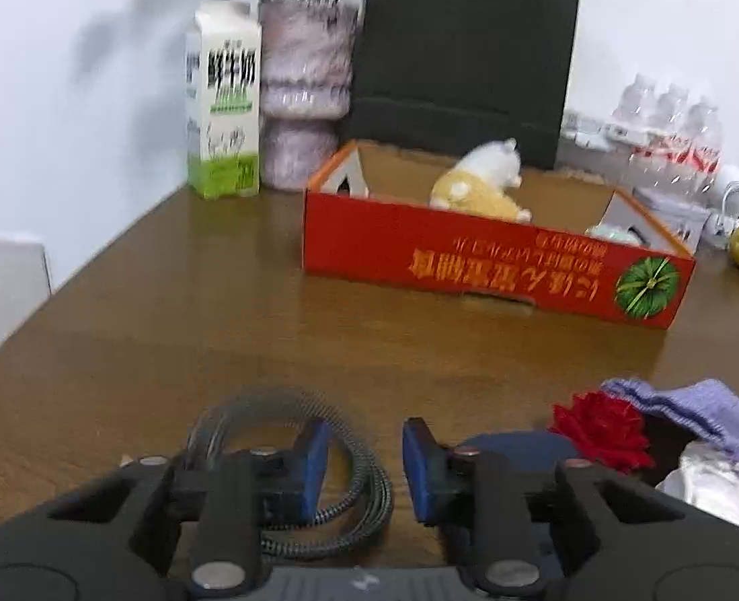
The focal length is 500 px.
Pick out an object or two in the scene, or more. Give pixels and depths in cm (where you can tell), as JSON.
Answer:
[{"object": "red box", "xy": [471, 268], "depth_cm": 38.5}, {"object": "coiled cable", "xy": [263, 406]}]

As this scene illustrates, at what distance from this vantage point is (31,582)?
0.047 m

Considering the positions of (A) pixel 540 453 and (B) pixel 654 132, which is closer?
(A) pixel 540 453

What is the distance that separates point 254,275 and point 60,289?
163 mm

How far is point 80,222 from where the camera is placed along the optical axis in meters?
0.764

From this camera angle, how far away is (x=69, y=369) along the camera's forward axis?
267 mm

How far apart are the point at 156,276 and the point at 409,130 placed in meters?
0.346

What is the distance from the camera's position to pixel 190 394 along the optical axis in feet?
0.872

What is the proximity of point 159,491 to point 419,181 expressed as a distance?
0.538 m

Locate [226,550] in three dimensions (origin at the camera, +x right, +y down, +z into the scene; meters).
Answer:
(-0.021, 0.037, 0.065)

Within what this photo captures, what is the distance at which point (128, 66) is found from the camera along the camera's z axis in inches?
25.33

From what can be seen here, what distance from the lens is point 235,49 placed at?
499 millimetres

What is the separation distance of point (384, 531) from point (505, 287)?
24.1 cm

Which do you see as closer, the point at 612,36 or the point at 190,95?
the point at 190,95

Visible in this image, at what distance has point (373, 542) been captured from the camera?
194 millimetres

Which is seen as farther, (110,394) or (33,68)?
(33,68)

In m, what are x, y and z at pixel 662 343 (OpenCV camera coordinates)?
(0.242, 0.035, 0.364)

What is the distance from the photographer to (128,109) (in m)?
0.674
